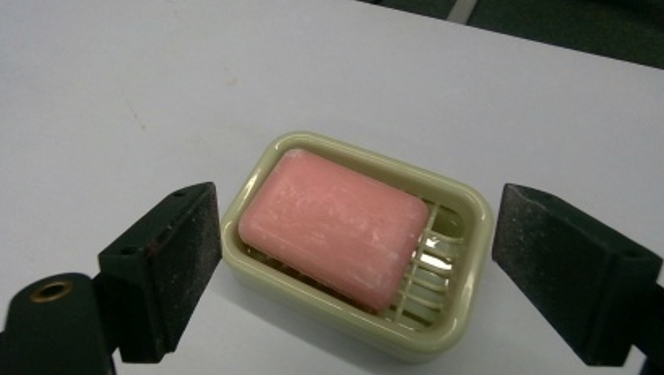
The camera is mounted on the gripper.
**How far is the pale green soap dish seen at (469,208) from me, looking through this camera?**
Approximately 173 mm.

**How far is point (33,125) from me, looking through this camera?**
Approximately 255 mm.

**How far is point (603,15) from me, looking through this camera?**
Approximately 1257 mm.

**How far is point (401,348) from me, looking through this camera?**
Approximately 146 mm.

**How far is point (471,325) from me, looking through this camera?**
Approximately 174 mm.

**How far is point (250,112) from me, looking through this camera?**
Approximately 249 mm.

